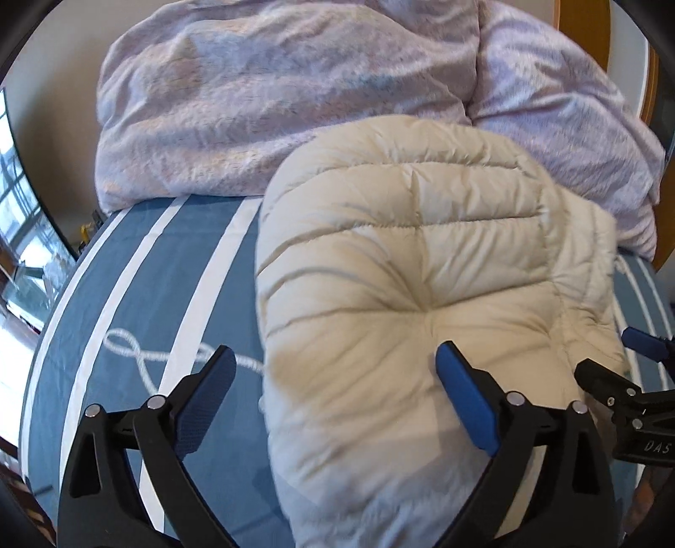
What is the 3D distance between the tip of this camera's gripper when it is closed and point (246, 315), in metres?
0.124

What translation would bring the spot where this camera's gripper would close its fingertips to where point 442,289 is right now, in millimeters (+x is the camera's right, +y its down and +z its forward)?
(56, -26, 1)

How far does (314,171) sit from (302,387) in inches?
5.07

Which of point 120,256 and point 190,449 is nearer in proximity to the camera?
point 190,449

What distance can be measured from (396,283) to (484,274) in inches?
2.08

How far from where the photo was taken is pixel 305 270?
0.134 meters

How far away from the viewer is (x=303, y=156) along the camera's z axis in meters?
0.176

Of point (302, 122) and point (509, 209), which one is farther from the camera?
point (302, 122)

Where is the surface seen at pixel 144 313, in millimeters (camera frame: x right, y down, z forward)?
(-206, 42, 221)

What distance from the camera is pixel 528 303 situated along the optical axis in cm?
11.9

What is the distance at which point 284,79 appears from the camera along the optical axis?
24.8 cm

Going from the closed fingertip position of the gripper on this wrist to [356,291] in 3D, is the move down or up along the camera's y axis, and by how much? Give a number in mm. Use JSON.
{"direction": "up", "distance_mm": 27}

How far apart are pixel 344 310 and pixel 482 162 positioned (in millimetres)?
144

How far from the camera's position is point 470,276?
5.11 inches

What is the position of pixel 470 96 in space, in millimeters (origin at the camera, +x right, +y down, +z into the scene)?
(196, -261, 281)

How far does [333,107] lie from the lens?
271mm

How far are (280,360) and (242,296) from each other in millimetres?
134

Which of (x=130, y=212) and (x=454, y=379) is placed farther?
(x=130, y=212)

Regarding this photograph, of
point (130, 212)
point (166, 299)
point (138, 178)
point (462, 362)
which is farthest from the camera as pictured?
point (130, 212)

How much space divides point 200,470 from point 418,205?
24.1 centimetres

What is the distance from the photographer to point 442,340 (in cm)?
11.5

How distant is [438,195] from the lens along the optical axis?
0.461ft

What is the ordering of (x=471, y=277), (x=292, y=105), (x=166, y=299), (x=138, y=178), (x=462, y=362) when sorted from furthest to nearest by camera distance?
(x=138, y=178), (x=292, y=105), (x=166, y=299), (x=471, y=277), (x=462, y=362)

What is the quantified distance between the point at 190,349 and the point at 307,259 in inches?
6.01

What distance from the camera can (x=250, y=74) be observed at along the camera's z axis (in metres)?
0.245

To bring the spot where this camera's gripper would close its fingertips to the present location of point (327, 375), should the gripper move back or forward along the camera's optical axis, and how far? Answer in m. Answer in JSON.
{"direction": "back", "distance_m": 0.025}

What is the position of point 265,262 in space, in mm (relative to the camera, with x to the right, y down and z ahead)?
(-45, -7, 158)
